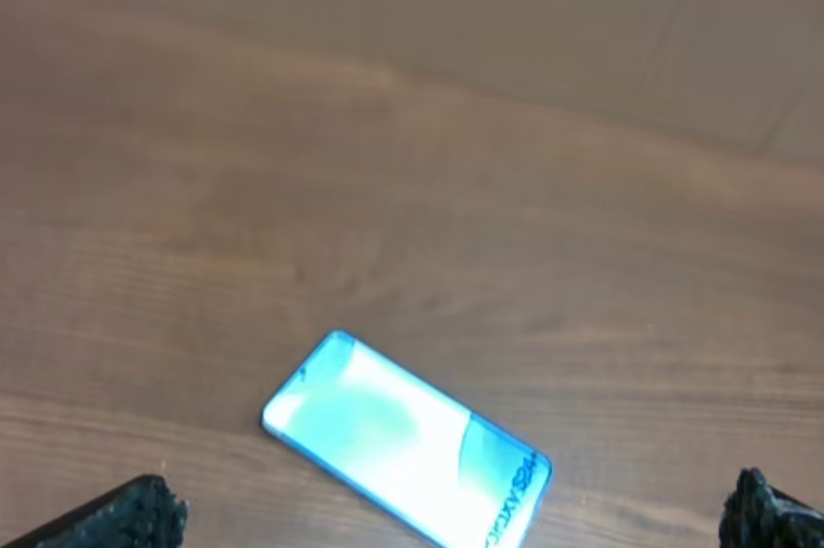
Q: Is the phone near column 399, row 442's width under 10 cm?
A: yep
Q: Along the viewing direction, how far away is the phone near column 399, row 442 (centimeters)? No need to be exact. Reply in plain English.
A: In this image, the depth of the phone near column 399, row 442 is roughly 32 cm.
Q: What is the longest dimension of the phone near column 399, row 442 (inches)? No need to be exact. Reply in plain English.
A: Judging from the image, the phone near column 399, row 442 is about 6 in long.
